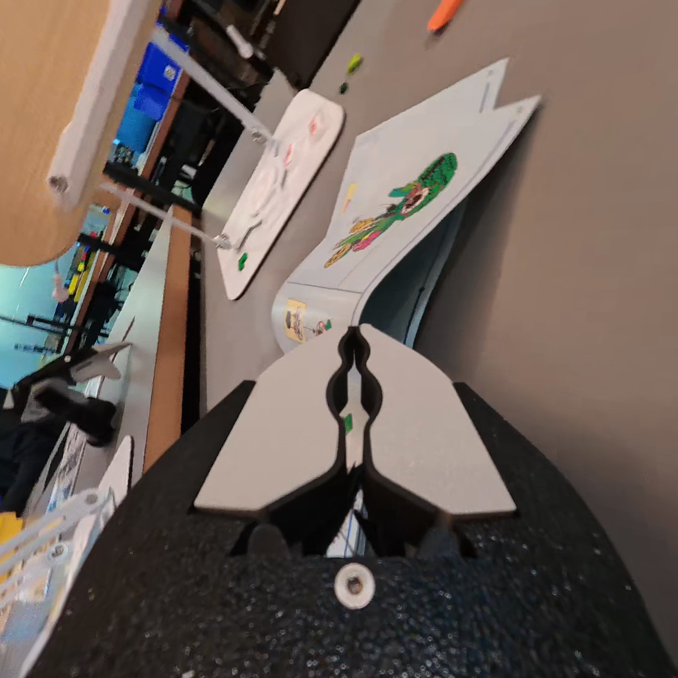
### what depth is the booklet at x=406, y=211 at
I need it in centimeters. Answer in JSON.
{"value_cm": 18.7}

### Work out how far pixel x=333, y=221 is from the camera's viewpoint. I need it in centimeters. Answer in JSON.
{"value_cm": 26.9}

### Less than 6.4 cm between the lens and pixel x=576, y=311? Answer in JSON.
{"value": false}

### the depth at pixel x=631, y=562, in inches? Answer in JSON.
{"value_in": 3.7}

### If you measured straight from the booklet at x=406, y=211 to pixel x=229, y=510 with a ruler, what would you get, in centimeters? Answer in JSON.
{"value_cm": 17.1}

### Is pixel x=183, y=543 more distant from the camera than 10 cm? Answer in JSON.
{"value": false}

